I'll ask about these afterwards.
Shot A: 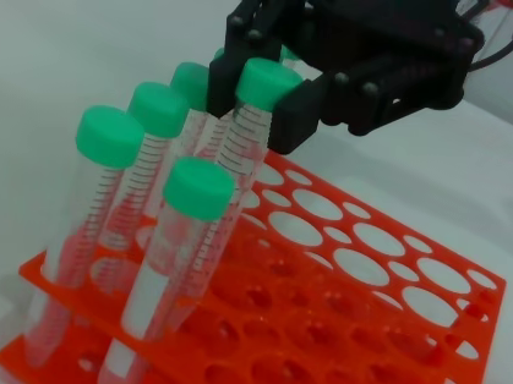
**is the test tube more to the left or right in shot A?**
Left

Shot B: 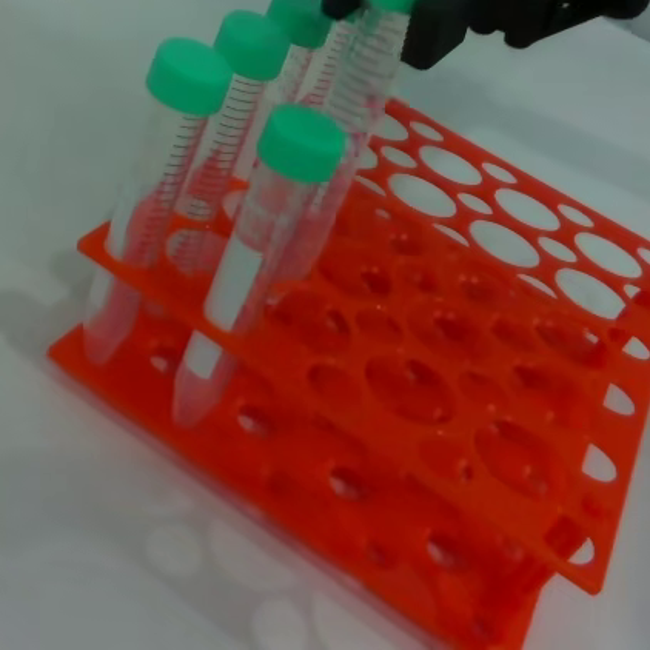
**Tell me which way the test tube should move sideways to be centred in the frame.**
Right

